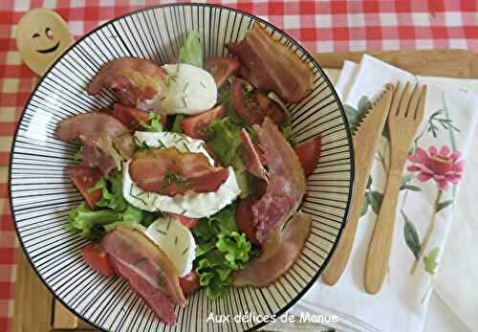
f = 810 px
Can you tell me whether the curly lettuce at (220, 251) or point (390, 40) is closer to the camera?
The curly lettuce at (220, 251)
Determine the distance from the wooden fork at (400, 151) to the wooden knife at (362, 172). [mm]
36 millimetres
For this image, determine the depth of point (100, 73). [mm]
619 millimetres
Give the 3D distance separating the curly lettuce at (220, 251) and the bacon slice at (278, 182). [mm]
65 millimetres
How far is the wooden fork from me, looking through this camera in mm?
650 millimetres
Distance of the bacon slice at (278, 182) from the lens in mm?
583 millimetres
What distance is the mozzarella slice at (179, 201) from the camera at in mm?
582 millimetres
